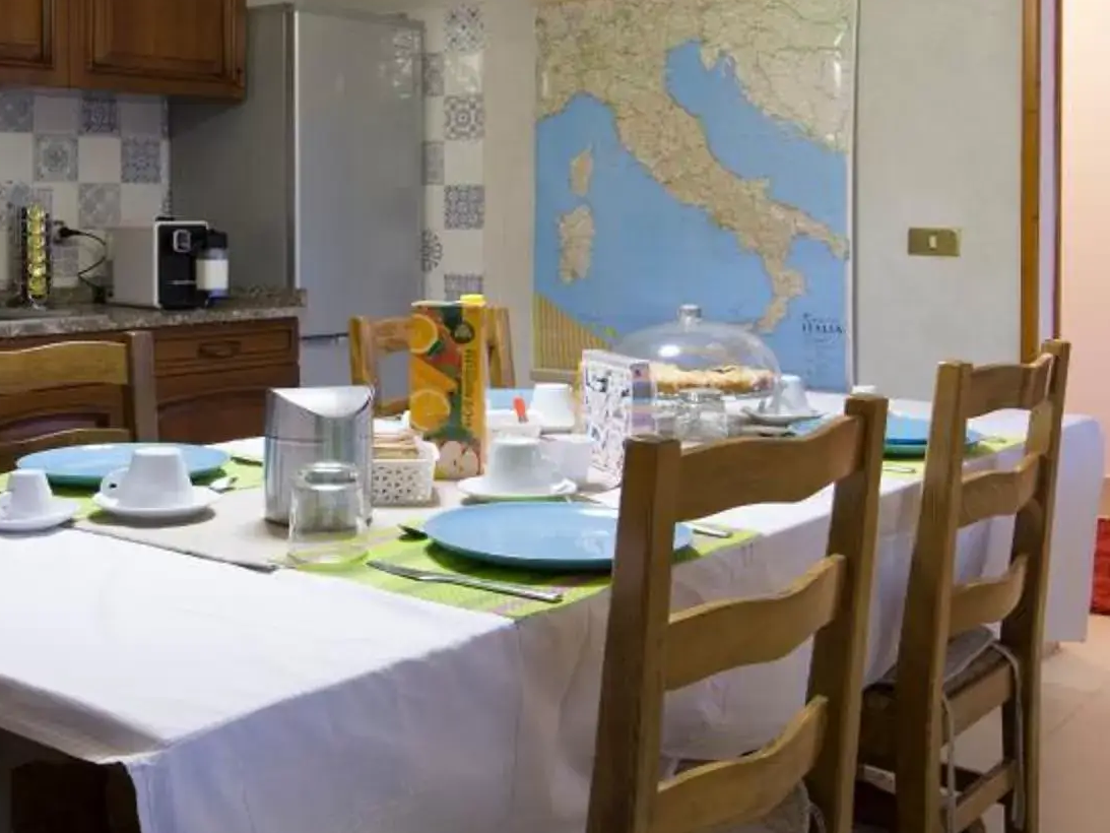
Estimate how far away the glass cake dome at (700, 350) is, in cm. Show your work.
Edge pixels: (620, 349), (772, 351)
Physical size ≈ 24.8 cm
Apparent size = √((772 − 620)² + (351 − 349)²) = 152 px
Focal length ≈ 1560 px
Depth = focal length × physical size ÷ apparent size = 1560 × 24.8 ÷ 152 = 254.5 cm
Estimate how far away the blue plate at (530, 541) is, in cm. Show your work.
Edge pixels: (419, 533), (617, 533)
Physical size ≈ 20.9 cm
Apparent size = 617 − 419 = 198 px
Depth = focal length × physical size ÷ apparent size = 1560 × 20.9 ÷ 198 = 164.7 cm
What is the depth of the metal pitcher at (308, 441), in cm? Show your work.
Edge pixels: (285, 388), (285, 524)
Physical size ≈ 15.9 cm
Apparent size = 524 − 388 = 136 px
Depth = focal length × physical size ÷ apparent size = 1560 × 15.9 ÷ 136 = 182.4 cm
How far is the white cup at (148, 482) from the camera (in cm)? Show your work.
Edge pixels: (97, 493), (198, 493)
Physical size ≈ 11.8 cm
Apparent size = 198 − 97 = 101 px
Depth = focal length × physical size ÷ apparent size = 1560 × 11.8 ÷ 101 = 182.3 cm
